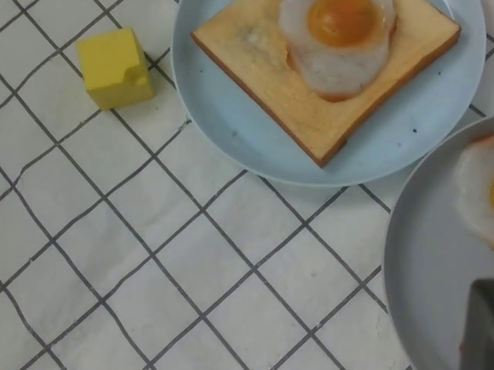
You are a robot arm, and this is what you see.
**If things can only be pushed leftward in the camera's view, which of the yellow cube near (x=111, y=53) or the fried egg near (x=336, y=17) should be pushed to widen the gap between them?
A: the fried egg B: the yellow cube**
B

**In the picture, if the yellow cube near (x=111, y=53) slid a little to the left, would the sideways gap between the yellow cube near (x=111, y=53) and the fried egg near (x=336, y=17) widen?
A: yes B: no**
A

**If the light-blue plate near (x=412, y=122) were pushed to the right in the image, would it end up nearer the photo's centre?
A: no B: yes**
A

